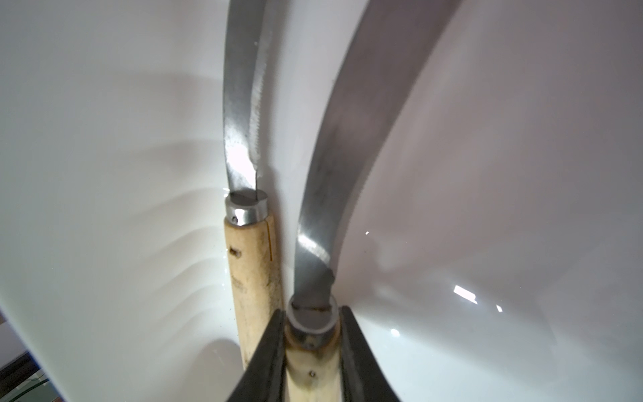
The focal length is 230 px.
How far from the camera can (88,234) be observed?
7.4cm

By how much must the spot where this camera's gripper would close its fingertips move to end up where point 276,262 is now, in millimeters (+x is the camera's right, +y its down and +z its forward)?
(-18, -21, 9)

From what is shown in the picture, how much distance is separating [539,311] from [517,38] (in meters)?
0.072

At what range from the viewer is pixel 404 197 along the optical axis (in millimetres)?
73

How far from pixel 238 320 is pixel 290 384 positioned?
0.123 feet

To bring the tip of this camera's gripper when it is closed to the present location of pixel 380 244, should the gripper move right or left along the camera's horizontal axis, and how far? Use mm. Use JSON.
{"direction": "right", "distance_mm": 24}

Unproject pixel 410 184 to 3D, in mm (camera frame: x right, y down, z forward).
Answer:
(30, -3, 71)

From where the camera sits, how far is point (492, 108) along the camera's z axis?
55 mm

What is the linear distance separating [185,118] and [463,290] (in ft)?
0.363

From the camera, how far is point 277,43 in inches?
2.54

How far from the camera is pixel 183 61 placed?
0.070 m

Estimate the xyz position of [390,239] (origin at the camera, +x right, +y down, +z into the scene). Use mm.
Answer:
(27, 15, 81)

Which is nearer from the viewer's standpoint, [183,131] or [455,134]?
[455,134]

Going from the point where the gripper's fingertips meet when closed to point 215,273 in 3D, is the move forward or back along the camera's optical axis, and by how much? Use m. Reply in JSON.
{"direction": "forward", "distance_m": 0.031}

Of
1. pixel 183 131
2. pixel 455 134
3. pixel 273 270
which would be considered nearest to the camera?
pixel 455 134

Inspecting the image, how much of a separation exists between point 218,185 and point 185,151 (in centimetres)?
1.9

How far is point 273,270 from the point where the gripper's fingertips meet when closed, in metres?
0.027

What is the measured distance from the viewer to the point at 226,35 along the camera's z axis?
63 mm

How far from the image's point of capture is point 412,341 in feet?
0.306

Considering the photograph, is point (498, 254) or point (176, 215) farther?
point (176, 215)

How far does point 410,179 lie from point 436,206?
11 millimetres

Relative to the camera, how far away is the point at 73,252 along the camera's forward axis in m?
0.073

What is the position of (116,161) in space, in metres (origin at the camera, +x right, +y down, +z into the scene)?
(-0.062, -0.010, 0.070)

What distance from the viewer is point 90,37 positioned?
5.5 centimetres

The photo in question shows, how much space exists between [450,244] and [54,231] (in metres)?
0.121

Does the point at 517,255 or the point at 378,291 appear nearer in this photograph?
the point at 517,255

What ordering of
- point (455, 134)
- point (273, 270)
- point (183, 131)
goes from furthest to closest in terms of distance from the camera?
point (273, 270) → point (183, 131) → point (455, 134)
